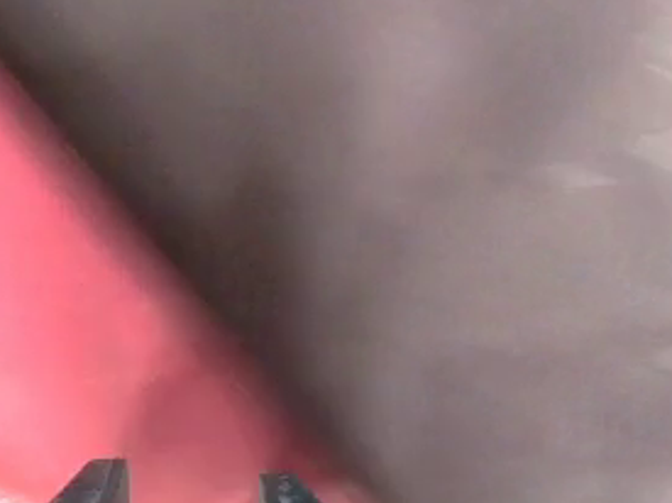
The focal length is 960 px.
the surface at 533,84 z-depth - 16.4 centimeters
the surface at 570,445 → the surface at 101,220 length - 9.4 centimeters
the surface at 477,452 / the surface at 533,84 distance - 6.6 centimeters
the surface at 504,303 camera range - 17.3 centimeters
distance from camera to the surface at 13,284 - 16.8 centimeters
